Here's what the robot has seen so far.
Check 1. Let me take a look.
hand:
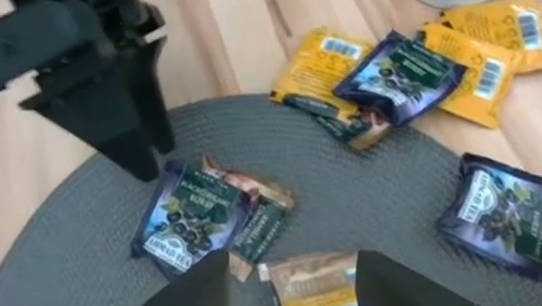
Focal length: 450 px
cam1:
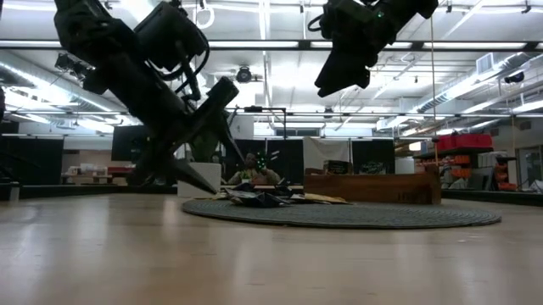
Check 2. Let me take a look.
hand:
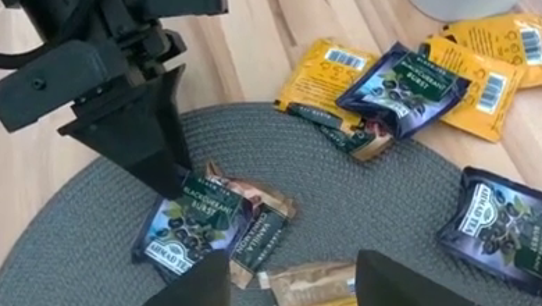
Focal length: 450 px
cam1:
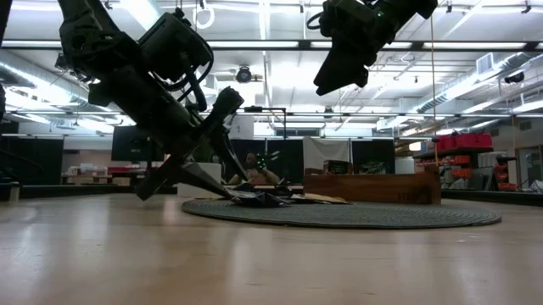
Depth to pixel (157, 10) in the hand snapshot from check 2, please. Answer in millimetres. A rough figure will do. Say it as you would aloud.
Two hundred forty-five millimetres
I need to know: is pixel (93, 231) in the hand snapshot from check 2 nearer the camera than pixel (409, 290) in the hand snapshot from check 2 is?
Nope
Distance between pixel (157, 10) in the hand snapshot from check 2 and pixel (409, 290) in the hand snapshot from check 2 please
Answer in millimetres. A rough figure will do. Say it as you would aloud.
Two hundred eleven millimetres
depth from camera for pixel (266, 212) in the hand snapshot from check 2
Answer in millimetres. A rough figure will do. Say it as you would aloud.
Two hundred ninety-seven millimetres
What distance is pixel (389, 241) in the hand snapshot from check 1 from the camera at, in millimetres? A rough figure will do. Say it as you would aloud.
Two hundred eighty-six millimetres
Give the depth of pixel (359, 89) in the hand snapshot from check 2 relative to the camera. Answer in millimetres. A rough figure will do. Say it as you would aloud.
Three hundred twenty-eight millimetres
